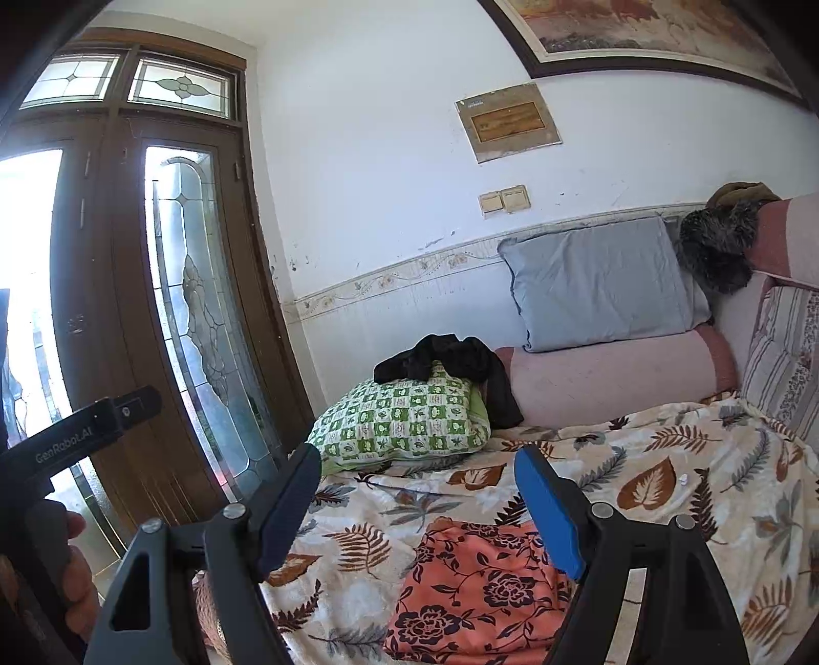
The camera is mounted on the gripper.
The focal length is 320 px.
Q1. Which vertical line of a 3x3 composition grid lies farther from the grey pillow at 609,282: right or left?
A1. left

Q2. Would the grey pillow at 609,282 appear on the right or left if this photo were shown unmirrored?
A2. right

